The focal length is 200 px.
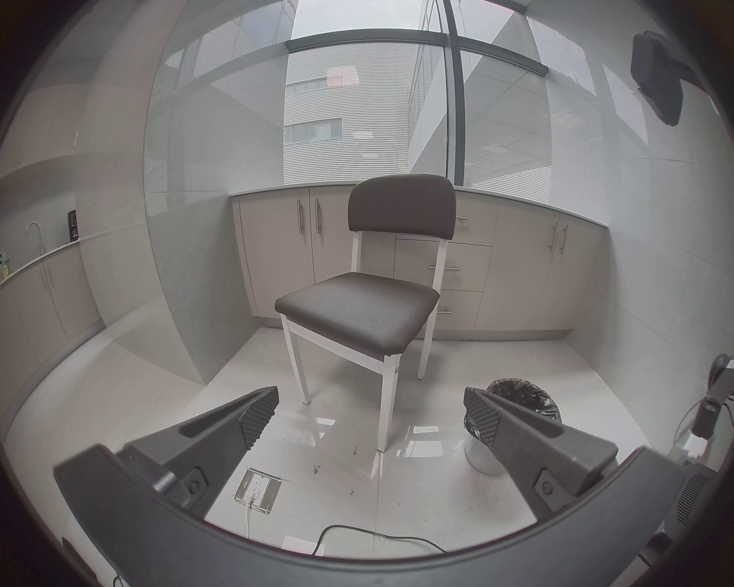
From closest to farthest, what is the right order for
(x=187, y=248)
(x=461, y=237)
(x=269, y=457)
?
(x=269, y=457), (x=187, y=248), (x=461, y=237)

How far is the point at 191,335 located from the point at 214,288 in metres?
0.233

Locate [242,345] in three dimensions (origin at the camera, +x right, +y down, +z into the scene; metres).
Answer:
(-0.688, 0.288, 0.969)

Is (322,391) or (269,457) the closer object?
(269,457)

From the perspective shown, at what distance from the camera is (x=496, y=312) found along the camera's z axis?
919 millimetres

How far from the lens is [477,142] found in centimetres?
95.8

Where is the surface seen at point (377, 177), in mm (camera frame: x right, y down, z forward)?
(36, -412, 642)

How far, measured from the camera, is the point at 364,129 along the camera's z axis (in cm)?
106.2

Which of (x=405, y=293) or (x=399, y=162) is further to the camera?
(x=399, y=162)

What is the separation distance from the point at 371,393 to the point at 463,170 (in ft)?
4.379

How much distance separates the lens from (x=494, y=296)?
88.4 cm

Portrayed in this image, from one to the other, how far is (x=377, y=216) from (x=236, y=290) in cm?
79.4

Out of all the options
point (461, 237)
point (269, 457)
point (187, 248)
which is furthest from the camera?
point (461, 237)

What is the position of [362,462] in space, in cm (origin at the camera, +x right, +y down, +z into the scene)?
(-1.2, 51.8, 49.0)

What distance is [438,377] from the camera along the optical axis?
0.822 m

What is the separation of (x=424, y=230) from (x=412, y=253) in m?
0.250

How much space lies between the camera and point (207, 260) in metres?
0.700

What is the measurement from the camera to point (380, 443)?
509 millimetres

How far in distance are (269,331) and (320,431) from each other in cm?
72.8

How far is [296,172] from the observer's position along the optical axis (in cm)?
122.2

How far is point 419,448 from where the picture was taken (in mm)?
529

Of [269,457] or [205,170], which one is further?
[205,170]

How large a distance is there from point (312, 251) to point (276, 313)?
1.405 ft
